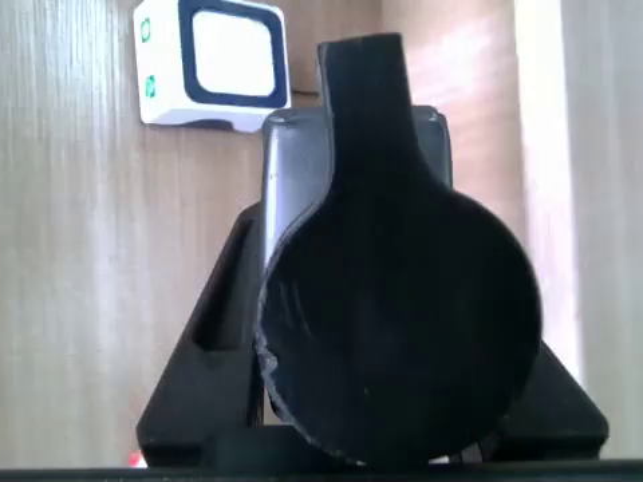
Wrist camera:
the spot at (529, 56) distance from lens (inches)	10.5
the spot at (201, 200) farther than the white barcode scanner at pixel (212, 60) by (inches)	2.1
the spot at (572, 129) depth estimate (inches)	10.2
